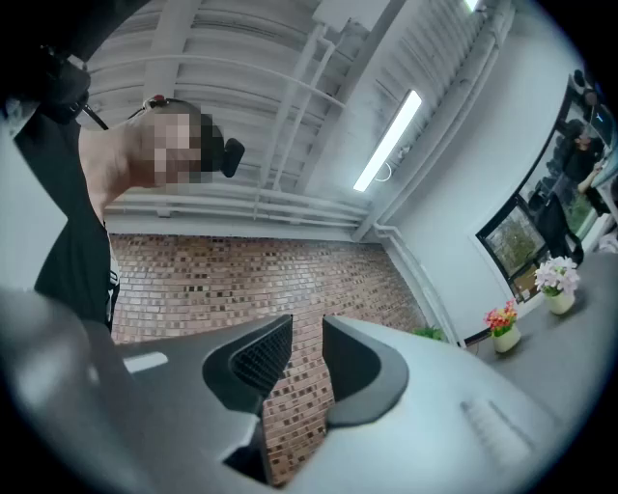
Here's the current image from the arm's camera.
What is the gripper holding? The gripper isn't holding anything; its jaws are open and empty.
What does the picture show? A fisheye view past open gripper jaws shows a person with a blurred face, a brick wall, a white ceiling with pipes, and two small pots of flowers on a grey surface.
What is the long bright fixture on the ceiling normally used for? It is normally used to light up the room.
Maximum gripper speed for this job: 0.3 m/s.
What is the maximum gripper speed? The maximum gripper speed is 0.3 m/s.
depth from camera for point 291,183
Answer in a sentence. It's about 2.10 m away.
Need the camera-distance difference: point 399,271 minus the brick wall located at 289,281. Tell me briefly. Roughly 1.07 m farther from the camera.
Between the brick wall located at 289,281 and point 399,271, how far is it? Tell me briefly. Around 2.36 m, point to point.
